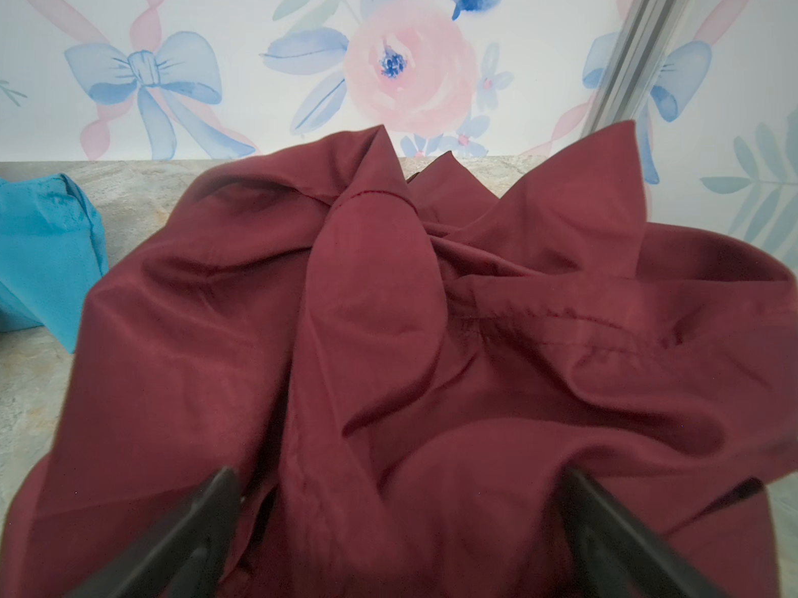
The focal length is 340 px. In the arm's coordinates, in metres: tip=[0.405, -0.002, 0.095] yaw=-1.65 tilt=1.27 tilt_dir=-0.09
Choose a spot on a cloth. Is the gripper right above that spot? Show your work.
Cloth: pixel (20, 235)
Going straight down, the gripper lands at: (389, 556)
Error right in the picture ~ -0.244 m
Error up in the picture ~ 0.153 m
Picture right, in the arm's axes = (cos(yaw), sin(yaw)) = (cos(-1.65), sin(-1.65)) = (-0.079, -0.997)
Picture up, in the arm's axes = (-sin(yaw), cos(yaw)) = (0.997, -0.079)
Move = error right * picture right + error up * picture up = -0.244 * (-0.079, -0.997) + 0.153 * (0.997, -0.079) = (0.172, 0.231) m
New position = tip + move = (0.405, -0.002) + (0.172, 0.231) = (0.577, 0.229) m
Distance to move = sqrt(0.172**2 + 0.231**2) = 0.288 m
Lined up (within 0.02 m)? 0.288 >= 0.02, so no
